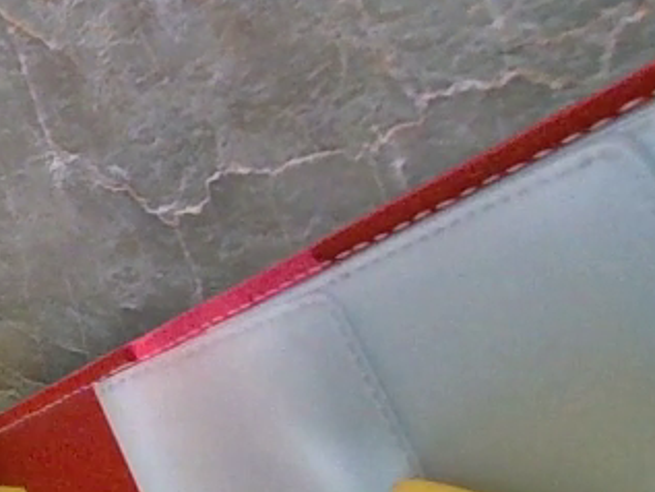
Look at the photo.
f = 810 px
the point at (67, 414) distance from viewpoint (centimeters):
13.6
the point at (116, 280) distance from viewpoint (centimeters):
13.0
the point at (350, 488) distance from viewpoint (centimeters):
10.5
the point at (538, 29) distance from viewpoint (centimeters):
8.2
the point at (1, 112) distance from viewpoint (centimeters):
13.5
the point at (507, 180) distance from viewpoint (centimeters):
8.6
